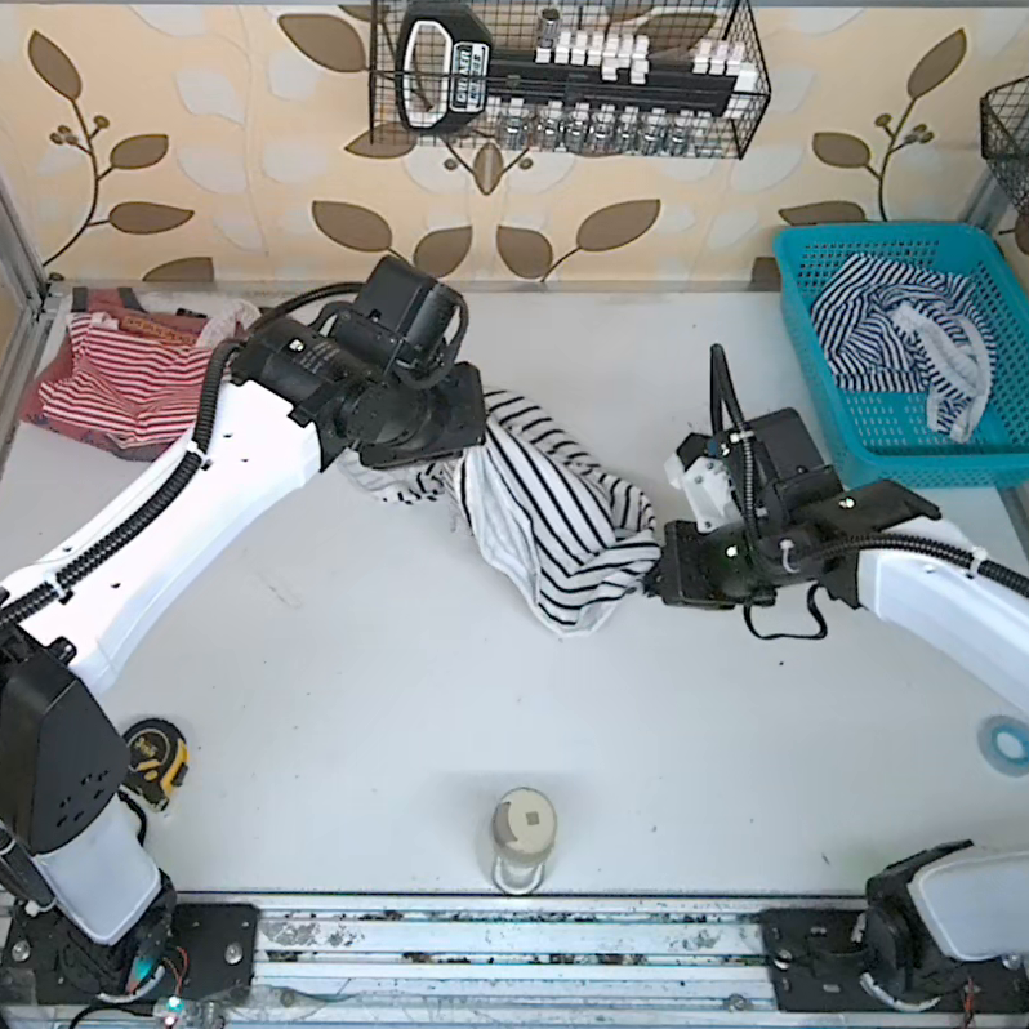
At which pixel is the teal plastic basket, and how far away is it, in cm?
(935, 361), 109.4 cm
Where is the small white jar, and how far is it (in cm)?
(525, 822), 72.2 cm
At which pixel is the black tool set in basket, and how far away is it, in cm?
(556, 84), 85.1 cm
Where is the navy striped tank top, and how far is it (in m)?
(882, 326), 1.138 m
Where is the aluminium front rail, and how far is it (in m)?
(348, 994), 0.741 m
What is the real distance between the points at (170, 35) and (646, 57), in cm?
49.2
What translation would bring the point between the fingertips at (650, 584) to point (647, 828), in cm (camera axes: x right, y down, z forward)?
-1.3, 20.1, -4.5
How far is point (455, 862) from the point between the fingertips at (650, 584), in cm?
29.3
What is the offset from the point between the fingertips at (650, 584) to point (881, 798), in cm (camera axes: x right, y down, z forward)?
23.0, 21.3, 3.9
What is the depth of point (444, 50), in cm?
82.5
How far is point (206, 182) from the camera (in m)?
1.14
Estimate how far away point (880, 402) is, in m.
1.12
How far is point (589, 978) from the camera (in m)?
0.75
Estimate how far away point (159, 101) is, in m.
1.05
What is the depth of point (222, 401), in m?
0.54
